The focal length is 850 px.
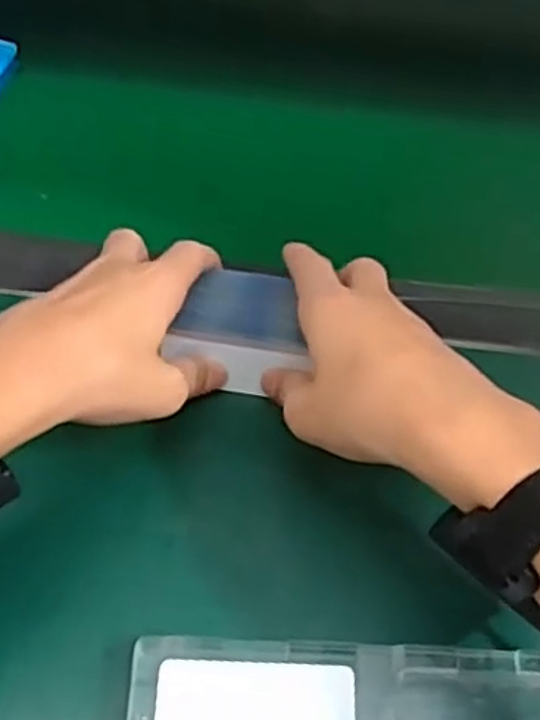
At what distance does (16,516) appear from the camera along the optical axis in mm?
387

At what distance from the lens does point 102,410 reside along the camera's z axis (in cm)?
34.9

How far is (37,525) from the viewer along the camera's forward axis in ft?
1.273

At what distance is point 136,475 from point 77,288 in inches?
3.81

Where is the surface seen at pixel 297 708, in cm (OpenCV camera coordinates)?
(1.1, 14.5, 33.6)

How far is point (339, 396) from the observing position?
1.121 feet

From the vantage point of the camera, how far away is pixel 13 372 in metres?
0.324

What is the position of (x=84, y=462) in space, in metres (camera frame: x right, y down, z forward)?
(-0.089, 0.051, 0.404)

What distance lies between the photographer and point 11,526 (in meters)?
0.385

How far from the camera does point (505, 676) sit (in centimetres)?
34.9

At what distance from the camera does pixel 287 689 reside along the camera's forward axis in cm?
34.0

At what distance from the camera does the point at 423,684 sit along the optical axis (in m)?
0.345

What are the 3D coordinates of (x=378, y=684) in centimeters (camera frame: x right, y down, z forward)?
(4.5, 13.6, 34.1)
